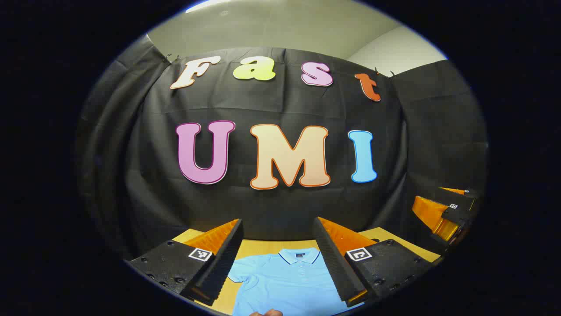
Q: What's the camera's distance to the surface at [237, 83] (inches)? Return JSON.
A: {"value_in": 24.1}
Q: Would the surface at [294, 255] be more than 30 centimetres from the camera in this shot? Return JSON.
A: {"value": true}
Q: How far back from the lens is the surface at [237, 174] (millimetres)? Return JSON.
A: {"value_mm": 550}
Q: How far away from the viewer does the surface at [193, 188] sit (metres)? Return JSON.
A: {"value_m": 0.536}
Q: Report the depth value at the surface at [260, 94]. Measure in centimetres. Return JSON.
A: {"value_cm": 60.9}
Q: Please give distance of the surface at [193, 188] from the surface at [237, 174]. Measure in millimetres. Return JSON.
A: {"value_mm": 233}
